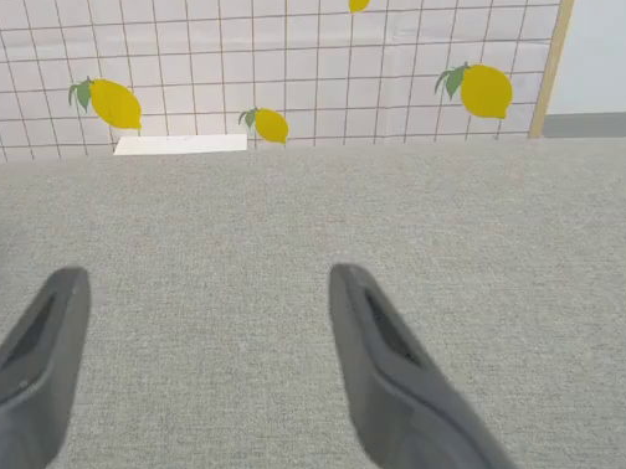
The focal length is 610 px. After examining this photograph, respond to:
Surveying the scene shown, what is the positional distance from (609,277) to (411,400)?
304 millimetres

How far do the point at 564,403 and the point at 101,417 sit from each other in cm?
20.0

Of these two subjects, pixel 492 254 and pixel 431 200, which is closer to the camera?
pixel 492 254

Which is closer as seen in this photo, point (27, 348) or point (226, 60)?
point (27, 348)

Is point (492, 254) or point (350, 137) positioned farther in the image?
point (350, 137)

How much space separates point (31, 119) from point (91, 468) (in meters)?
0.825

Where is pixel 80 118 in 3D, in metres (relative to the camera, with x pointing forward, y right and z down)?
(0.928, -0.375, -0.193)

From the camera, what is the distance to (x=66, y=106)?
91.3 centimetres

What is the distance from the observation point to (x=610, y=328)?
0.319 metres

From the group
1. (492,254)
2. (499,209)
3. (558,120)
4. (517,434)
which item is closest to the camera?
(517,434)

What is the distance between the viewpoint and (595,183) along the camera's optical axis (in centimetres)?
44.2

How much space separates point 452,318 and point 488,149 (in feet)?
0.699

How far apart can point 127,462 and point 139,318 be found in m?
0.085

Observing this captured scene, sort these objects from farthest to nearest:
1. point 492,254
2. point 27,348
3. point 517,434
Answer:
1. point 492,254
2. point 517,434
3. point 27,348

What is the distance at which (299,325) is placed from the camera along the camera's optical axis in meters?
0.307

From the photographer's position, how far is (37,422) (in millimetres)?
73

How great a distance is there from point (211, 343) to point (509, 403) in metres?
0.134

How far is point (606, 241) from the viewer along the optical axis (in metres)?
0.380

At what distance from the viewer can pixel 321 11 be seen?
34.82 inches

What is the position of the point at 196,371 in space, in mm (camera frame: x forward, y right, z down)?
(279, -54, 64)

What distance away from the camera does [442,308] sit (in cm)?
32.4

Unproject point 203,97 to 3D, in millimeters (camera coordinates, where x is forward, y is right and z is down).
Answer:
(935, -172, -219)

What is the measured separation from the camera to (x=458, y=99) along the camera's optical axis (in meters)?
0.985
